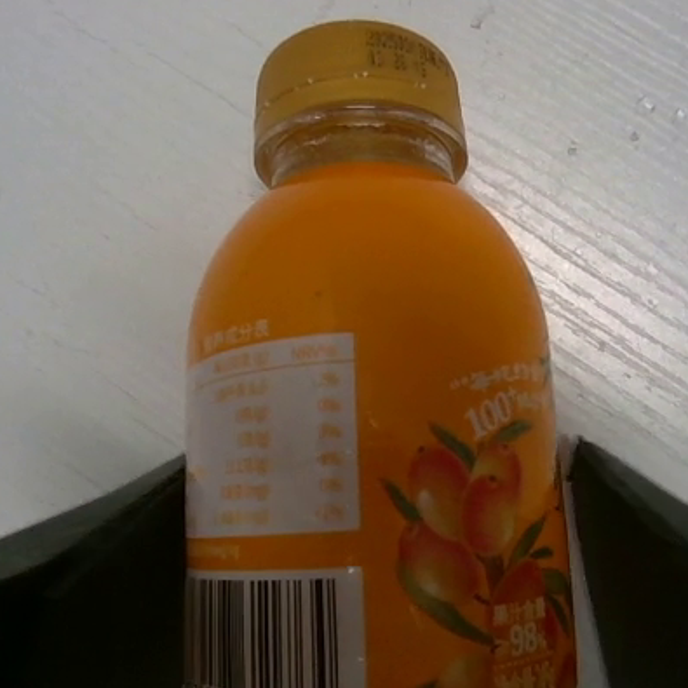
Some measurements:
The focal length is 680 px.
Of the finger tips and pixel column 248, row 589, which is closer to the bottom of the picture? Pixel column 248, row 589.
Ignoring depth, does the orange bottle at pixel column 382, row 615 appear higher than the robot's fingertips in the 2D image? No.
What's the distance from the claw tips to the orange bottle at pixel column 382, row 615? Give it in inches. Roughly 2.5 in.
